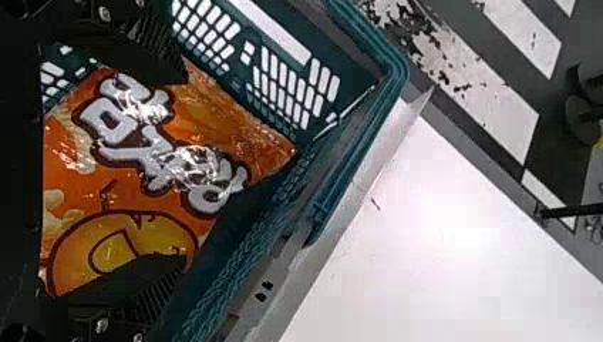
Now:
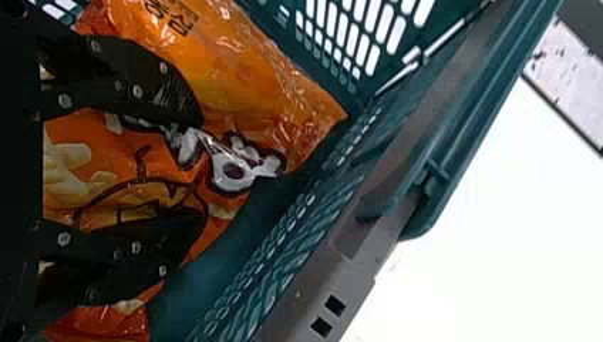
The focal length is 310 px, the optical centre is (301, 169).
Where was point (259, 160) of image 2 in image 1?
moved
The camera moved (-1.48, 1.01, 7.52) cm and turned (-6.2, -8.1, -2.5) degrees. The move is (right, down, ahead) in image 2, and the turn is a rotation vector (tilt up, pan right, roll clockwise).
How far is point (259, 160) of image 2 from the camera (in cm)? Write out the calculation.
In image 1: it moved, so can't triangulate
Depth by eye ≈ 19.9 cm
